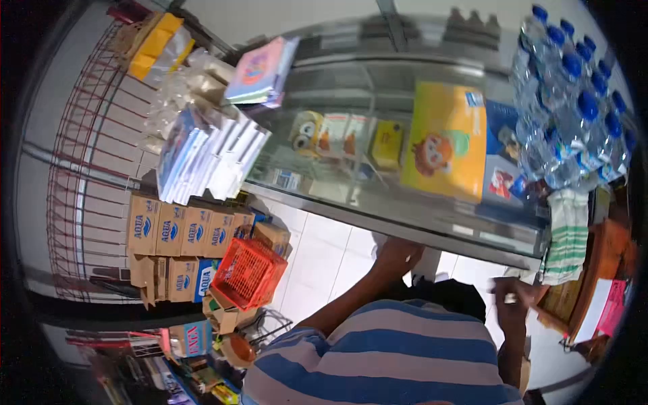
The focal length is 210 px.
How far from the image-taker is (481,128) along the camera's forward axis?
37.7 centimetres

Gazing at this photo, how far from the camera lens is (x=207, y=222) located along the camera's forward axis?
4.239 feet

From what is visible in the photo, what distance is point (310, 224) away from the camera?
1.67 metres

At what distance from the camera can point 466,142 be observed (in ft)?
1.30

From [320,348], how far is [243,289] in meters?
1.53

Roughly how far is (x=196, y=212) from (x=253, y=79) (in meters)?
1.09

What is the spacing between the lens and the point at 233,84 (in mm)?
508

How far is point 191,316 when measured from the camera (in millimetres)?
1222

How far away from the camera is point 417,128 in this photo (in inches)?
17.85

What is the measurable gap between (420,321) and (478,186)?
1.024ft

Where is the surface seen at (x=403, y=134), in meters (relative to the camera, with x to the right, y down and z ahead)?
(0.231, -0.179, 0.580)

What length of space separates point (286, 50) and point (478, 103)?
54.0 centimetres

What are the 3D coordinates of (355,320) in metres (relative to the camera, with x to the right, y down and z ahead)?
(0.045, 0.199, 0.281)

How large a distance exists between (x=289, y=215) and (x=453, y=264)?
1.38 meters

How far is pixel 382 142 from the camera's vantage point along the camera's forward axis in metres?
0.59

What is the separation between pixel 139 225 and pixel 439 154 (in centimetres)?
147.9

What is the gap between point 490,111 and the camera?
36.4 cm

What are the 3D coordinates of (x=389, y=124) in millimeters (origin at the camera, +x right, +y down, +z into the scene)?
(190, -211, 587)
